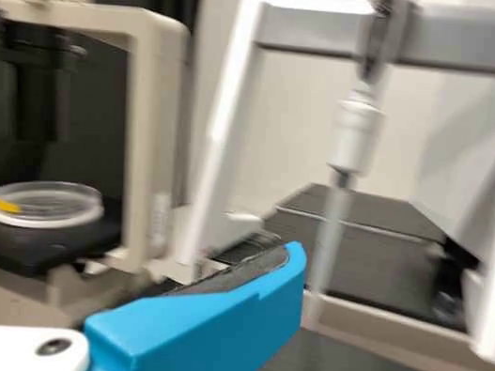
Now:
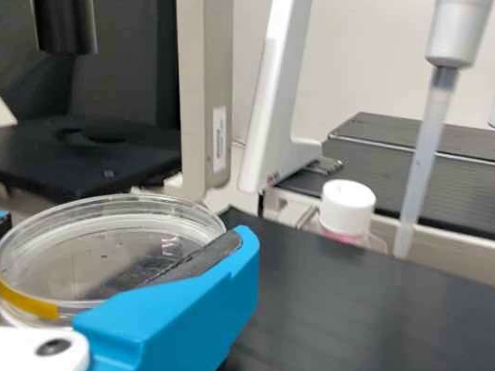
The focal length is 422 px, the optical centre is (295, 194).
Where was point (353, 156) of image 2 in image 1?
[291, 230]
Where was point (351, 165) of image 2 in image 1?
[285, 238]
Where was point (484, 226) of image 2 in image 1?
[381, 299]
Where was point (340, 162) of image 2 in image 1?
[278, 236]
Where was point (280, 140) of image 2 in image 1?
[215, 218]
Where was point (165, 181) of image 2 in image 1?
[107, 253]
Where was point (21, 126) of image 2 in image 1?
out of view
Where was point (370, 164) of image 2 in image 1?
[302, 237]
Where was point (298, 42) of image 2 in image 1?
[233, 140]
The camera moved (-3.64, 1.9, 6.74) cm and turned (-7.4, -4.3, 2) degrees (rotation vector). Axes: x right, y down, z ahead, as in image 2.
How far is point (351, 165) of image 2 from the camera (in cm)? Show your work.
Match in image 1: (285, 238)
Lens distortion: small
Corrected for the turn = (285, 238) rotated by (7.4, 4.3, -2) degrees = (317, 183)
Disparity in x = 317 - 351 = -34 px
Pixels from centre = 317 - 295 = 22 px
Depth = (focal length * move right - pixels from centre * move ahead) / disparity = (422 * (-3.64) - 22 * 6.74) / (-34) = (-1536.08 - 148.28) / (-34) = -1684.36 / (-34) = 49.5 cm
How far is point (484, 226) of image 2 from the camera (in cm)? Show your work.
Match in image 1: (381, 299)
Lens distortion: small
Corrected for the turn = (381, 299) rotated by (7.4, 4.3, -2) degrees = (415, 240)
Disparity in x = 415 - 484 = -69 px
Pixels from centre = 415 - 295 = 120 px
Depth = (focal length * move right - pixels from centre * move ahead) / disparity = (422 * (-3.64) - 120 * 6.74) / (-69) = (-1536.08 - 808.8) / (-69) = -2344.88 / (-69) = 34.0 cm
